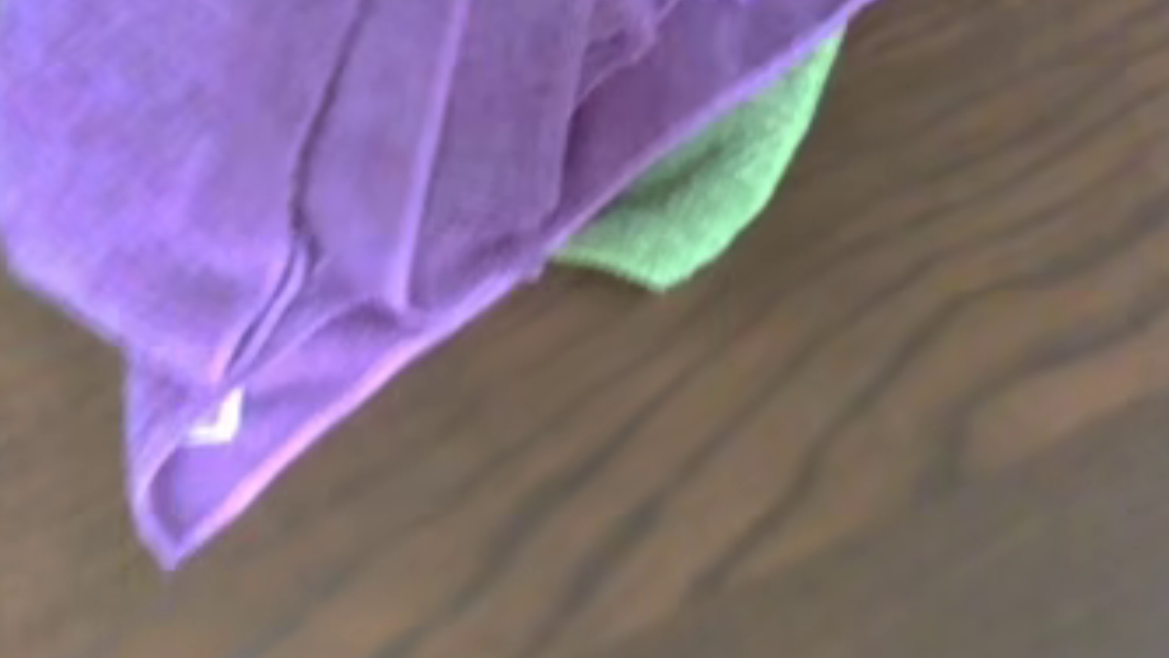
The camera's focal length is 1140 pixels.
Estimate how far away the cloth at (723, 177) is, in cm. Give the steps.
Real span ≈ 2.6 cm
Edge pixels: (691, 141), (756, 214)
Span in pixels = √((756 - 691)² + (214 - 141)²) = 98 px
Distance from the camera = focal length · real span / span in pixels = 1140 · 2.6 / 98 = 30.2 cm
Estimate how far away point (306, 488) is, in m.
0.307
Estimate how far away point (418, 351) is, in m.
0.306
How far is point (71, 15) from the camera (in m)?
0.293
